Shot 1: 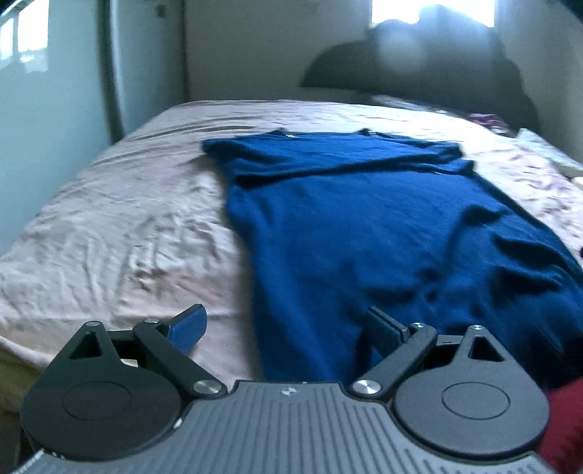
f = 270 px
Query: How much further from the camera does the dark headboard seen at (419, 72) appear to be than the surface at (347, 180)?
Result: about 1.019 m
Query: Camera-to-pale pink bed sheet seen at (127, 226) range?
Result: about 0.230 m
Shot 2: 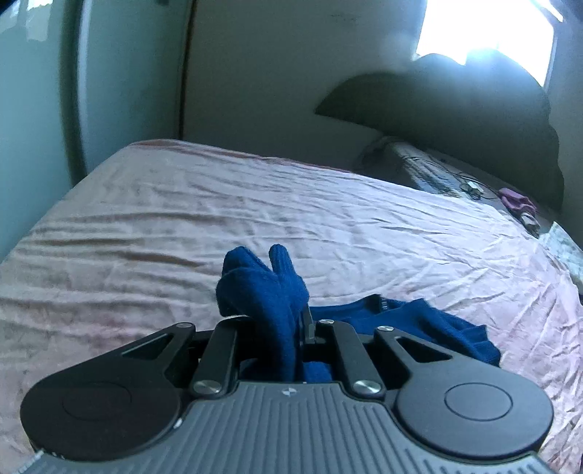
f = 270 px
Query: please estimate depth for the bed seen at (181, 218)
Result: about 0.382 m
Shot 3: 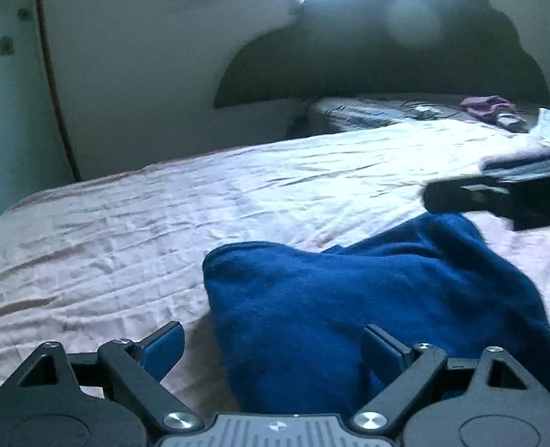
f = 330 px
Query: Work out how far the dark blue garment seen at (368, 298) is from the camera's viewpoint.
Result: about 0.157 m
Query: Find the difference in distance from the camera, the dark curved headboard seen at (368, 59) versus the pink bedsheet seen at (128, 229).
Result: about 0.904 m
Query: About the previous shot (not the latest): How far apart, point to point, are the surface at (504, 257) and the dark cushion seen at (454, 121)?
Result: about 1.061 m
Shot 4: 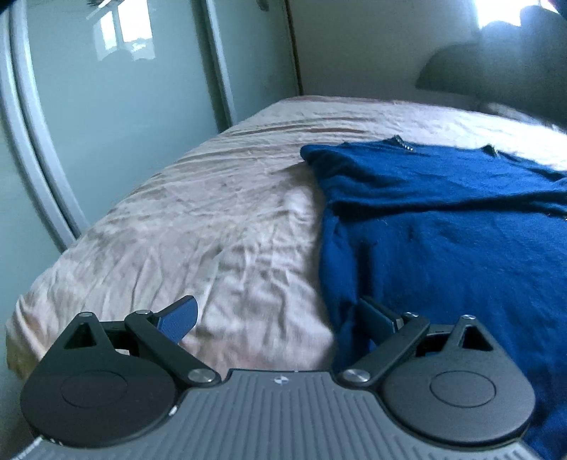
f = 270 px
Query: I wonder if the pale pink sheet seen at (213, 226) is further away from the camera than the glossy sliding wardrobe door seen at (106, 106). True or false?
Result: false
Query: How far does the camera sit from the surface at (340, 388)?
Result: about 0.056 m
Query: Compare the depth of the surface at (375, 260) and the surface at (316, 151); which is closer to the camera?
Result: the surface at (375, 260)
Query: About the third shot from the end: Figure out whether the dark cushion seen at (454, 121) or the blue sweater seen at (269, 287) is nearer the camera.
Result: the blue sweater
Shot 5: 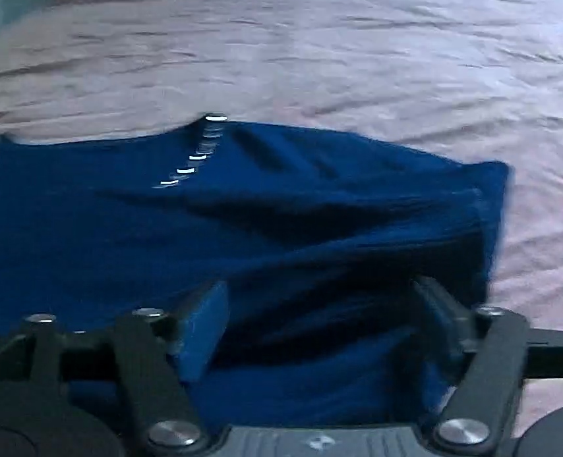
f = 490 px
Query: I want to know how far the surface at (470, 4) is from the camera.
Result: about 0.450 m
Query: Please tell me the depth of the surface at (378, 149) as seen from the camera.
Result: about 0.265 m
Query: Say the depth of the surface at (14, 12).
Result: about 0.963 m
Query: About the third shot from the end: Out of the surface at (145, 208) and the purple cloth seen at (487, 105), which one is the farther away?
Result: the purple cloth seen at (487, 105)
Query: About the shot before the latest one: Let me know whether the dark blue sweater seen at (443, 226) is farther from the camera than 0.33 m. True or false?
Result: false
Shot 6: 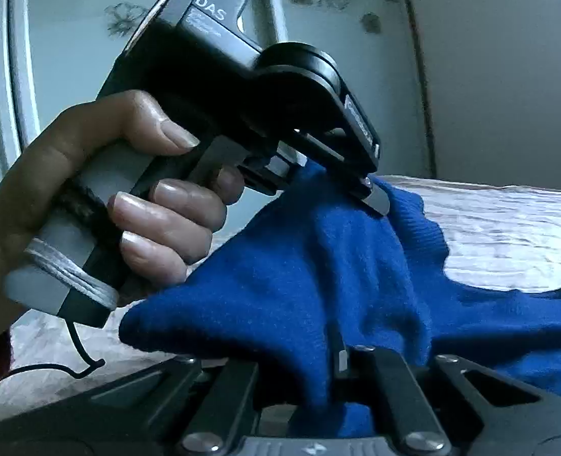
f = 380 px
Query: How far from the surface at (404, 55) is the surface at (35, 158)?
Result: about 1.621 m
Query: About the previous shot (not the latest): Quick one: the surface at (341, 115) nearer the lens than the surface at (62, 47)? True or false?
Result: true
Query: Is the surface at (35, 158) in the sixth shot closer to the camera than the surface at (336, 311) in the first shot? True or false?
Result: true
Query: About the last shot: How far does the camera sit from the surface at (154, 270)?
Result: about 0.140 m
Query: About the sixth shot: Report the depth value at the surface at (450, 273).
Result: about 0.375 m
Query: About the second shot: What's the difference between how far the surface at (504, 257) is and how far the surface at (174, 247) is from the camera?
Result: about 0.156 m
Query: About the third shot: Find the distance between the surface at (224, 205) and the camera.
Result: about 0.417 m
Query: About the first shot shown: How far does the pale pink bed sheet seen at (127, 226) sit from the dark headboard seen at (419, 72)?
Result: about 1.838 m
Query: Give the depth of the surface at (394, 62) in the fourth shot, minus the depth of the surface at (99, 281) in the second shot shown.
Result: 0.901 m
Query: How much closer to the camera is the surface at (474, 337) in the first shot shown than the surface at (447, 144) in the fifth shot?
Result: 0.192 m
